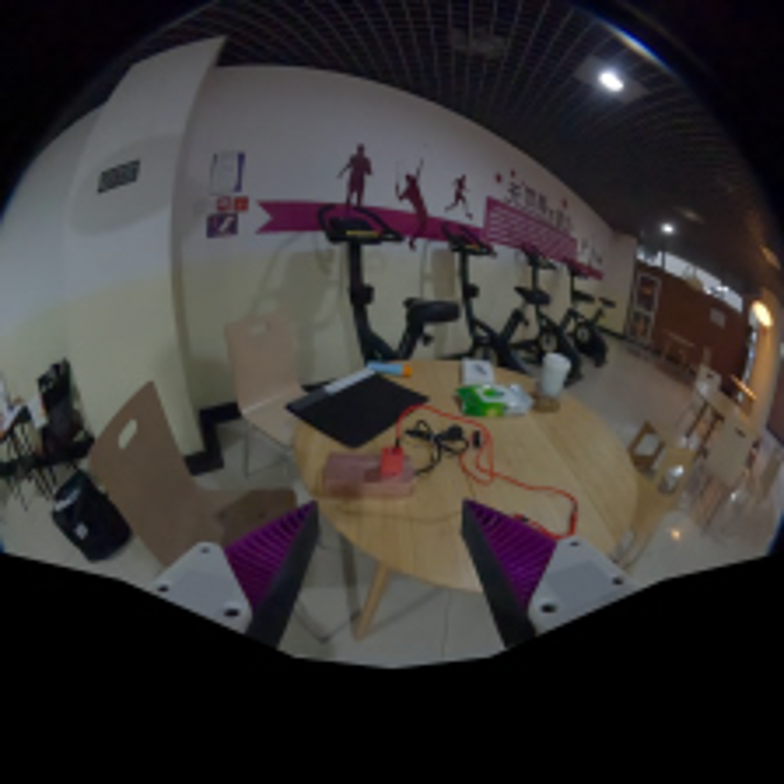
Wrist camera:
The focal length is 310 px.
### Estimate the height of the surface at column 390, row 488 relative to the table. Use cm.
2 centimetres

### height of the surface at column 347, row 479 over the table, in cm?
3 centimetres

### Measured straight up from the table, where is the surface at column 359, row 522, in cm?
0 centimetres

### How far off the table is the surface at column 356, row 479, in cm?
3 centimetres

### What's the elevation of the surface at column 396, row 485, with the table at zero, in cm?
3 centimetres

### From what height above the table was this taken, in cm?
41 centimetres

